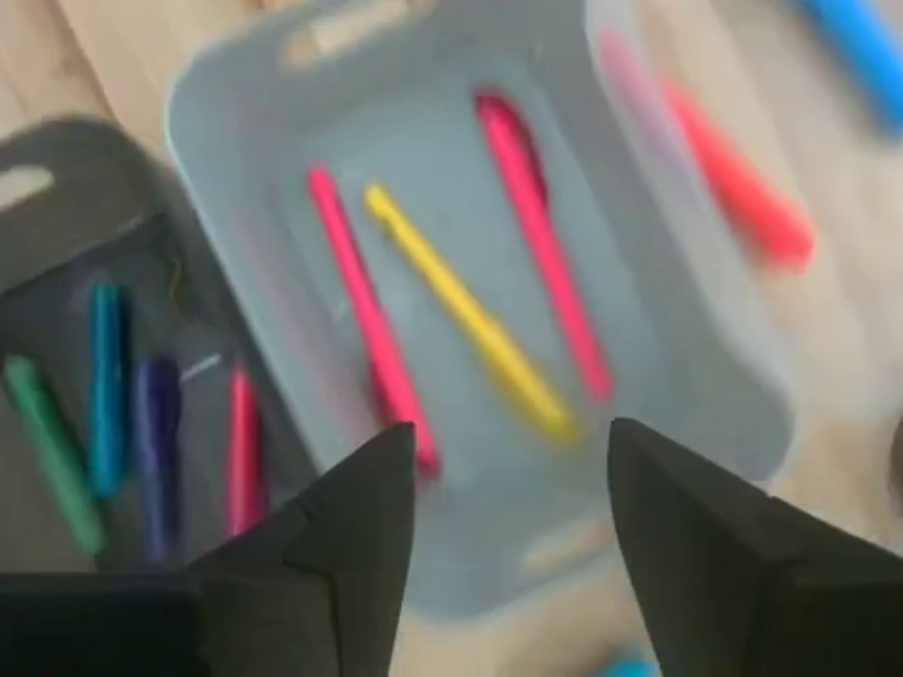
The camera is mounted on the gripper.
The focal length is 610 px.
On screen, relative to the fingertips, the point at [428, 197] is higher.
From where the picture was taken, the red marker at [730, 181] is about 24.9 cm away.
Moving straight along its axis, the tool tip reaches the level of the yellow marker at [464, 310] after 14.7 cm.
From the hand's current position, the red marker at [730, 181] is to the right.
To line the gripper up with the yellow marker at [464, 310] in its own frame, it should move 0.9 cm to the left and 2.2 cm down.
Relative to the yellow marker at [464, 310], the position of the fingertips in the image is lower.
